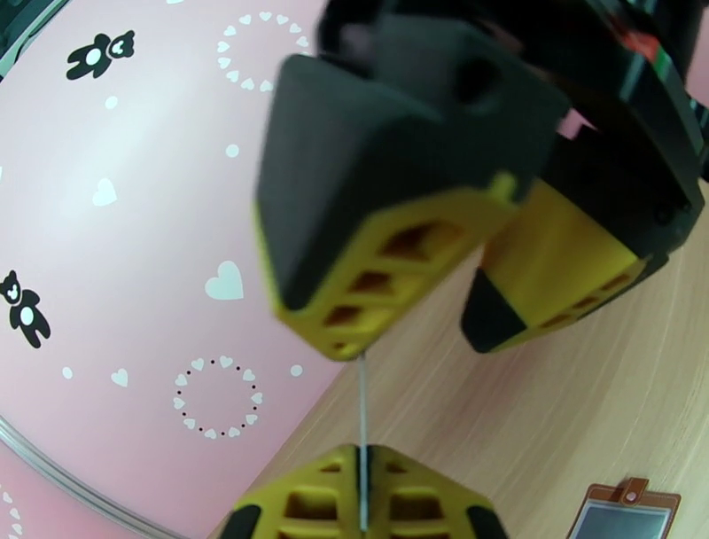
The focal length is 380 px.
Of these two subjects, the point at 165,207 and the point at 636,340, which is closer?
the point at 636,340

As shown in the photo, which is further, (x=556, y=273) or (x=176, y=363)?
(x=176, y=363)

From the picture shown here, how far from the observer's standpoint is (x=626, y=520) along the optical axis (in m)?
0.197

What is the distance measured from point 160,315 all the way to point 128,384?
0.146 metres

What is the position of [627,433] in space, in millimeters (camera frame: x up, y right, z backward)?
(-154, 264, -263)

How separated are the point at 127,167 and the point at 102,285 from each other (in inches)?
7.86

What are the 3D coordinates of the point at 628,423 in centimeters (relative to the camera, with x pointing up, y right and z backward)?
(-14.5, 26.8, -27.0)

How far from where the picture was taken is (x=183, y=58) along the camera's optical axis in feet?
1.689

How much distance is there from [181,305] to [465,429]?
47.6 centimetres

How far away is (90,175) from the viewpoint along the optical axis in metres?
0.476

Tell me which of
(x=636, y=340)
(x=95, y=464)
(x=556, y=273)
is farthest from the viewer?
(x=95, y=464)

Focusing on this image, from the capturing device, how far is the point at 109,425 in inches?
20.67

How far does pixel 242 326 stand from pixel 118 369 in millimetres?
248

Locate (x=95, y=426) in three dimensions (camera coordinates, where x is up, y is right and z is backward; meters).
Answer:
(-0.281, -0.494, -0.512)

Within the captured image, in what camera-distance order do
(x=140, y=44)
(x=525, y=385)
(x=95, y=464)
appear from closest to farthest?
(x=525, y=385)
(x=140, y=44)
(x=95, y=464)

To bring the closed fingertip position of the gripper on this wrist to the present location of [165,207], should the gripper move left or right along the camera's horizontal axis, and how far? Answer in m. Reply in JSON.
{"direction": "left", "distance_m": 0.320}

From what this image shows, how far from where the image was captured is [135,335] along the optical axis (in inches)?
21.27

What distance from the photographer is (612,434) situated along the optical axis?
277mm

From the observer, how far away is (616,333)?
0.344 meters

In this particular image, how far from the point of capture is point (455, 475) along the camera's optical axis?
383 mm

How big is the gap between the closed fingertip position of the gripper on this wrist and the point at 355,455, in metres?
0.010

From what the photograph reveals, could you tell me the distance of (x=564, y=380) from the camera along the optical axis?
0.362m

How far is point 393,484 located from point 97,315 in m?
0.627

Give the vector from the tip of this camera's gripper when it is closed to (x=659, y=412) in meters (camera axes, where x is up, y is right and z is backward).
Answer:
(-0.084, 0.291, -0.157)

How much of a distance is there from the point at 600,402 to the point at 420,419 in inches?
9.79

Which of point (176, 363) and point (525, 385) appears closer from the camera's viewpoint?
point (525, 385)

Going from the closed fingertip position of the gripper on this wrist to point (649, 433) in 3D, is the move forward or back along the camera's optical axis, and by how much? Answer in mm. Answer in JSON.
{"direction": "forward", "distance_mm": 153}
